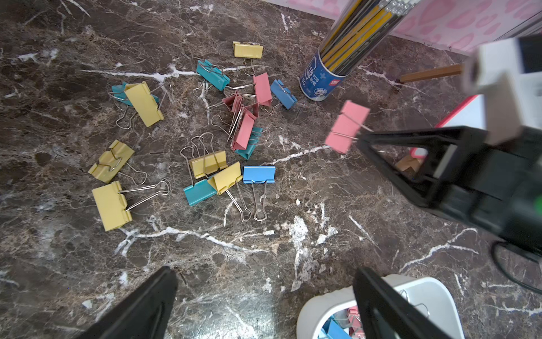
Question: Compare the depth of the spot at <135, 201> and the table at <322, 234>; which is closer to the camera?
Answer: spot at <135, 201>

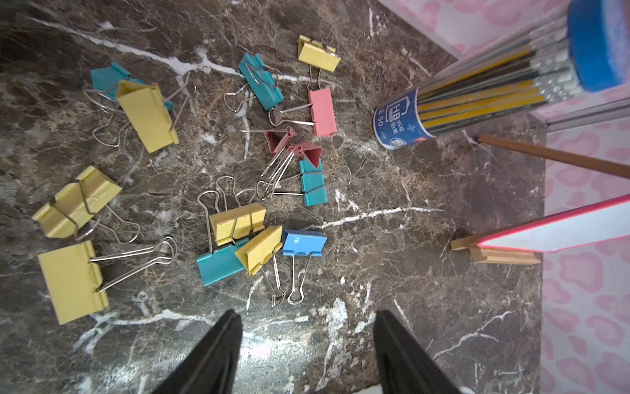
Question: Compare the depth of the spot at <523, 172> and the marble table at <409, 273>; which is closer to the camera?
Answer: marble table at <409, 273>

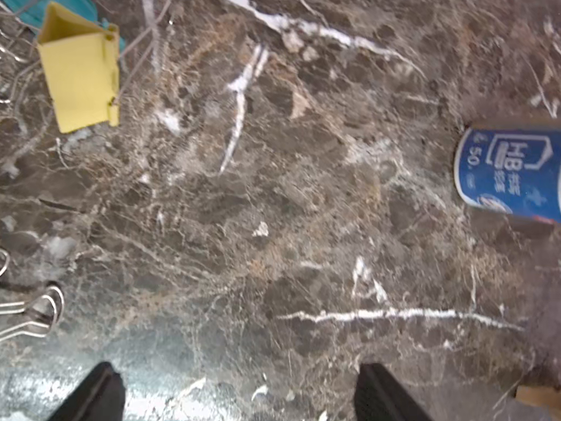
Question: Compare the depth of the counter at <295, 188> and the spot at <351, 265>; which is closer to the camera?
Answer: counter at <295, 188>

